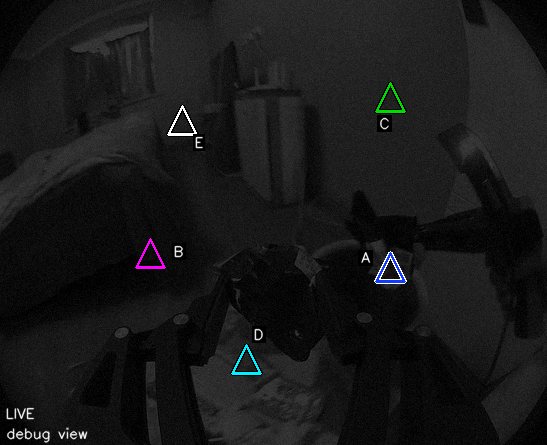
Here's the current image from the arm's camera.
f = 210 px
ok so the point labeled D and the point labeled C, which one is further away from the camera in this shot the point labeled C
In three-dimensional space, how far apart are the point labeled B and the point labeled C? 94.7cm
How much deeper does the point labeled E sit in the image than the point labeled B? 191.7cm
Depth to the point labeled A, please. 22.9cm
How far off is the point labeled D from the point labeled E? 308.7cm
